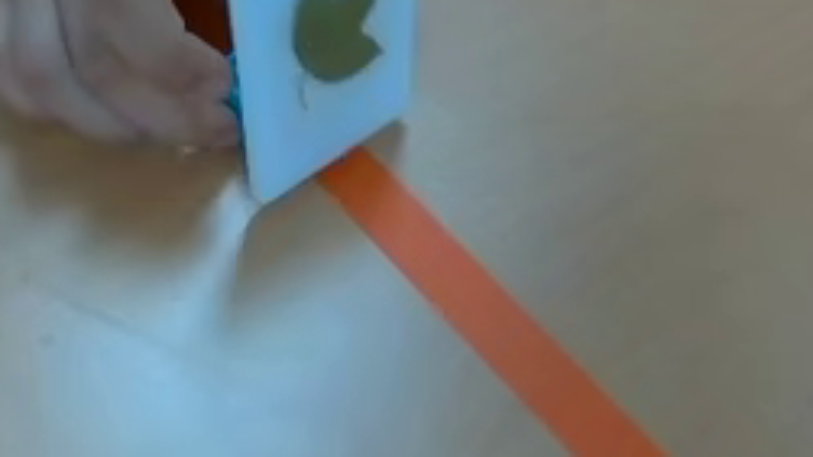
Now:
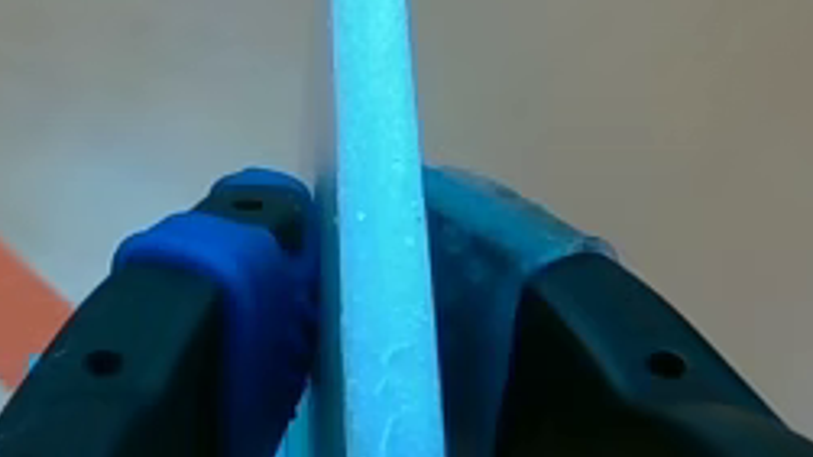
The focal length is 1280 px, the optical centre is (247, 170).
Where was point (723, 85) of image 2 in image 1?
out of view
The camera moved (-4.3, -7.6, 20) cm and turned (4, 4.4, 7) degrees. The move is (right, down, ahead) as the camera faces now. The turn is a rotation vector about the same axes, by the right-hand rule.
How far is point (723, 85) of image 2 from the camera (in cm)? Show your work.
Match in image 1: out of view, so can't triangulate
Depth ≈ 28.3 cm
